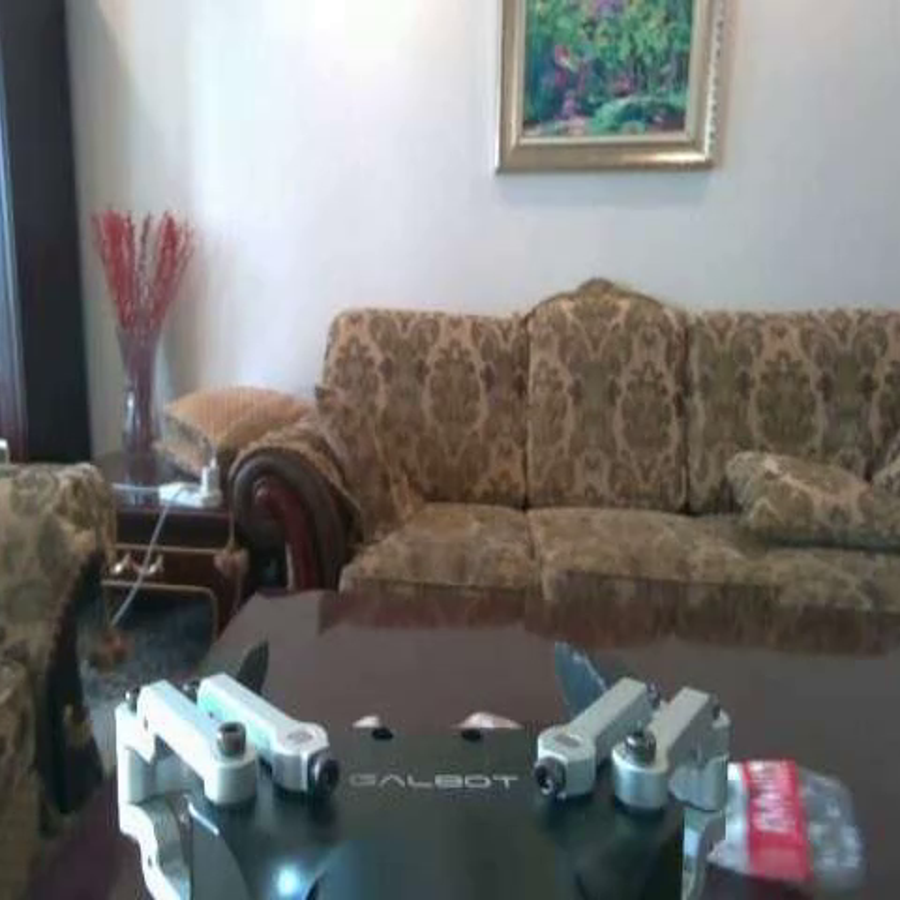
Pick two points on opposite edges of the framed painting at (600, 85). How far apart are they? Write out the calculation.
Real size ~ 76.9 cm
Opposite edges: (501, 85), (719, 85)
Size in the image = 719 - 501 = 218 px
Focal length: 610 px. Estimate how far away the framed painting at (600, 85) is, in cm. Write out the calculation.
Distance from the camera = focal length * real size / size in the image = 610 * 76.9 / 218 = 215.2 cm
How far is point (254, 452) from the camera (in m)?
1.641
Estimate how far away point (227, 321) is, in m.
2.524
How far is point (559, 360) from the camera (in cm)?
207.9
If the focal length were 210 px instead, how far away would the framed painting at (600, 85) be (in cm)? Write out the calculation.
Distance from the camera = focal length * real size / size in the image = 210 * 76.9 / 218 = 74.1 cm
